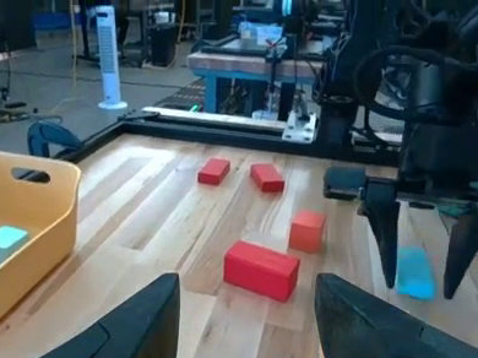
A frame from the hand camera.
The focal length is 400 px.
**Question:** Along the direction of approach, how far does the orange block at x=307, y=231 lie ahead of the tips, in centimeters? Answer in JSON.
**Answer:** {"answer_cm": 27.4}

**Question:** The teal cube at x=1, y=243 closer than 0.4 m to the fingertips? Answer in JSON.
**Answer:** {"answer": true}

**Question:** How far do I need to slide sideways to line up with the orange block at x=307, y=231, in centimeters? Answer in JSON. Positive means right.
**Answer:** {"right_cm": 8.0}

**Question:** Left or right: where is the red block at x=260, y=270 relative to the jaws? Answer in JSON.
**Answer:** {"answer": "right"}

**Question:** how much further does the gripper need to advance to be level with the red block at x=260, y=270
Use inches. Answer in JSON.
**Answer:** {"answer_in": 8.0}

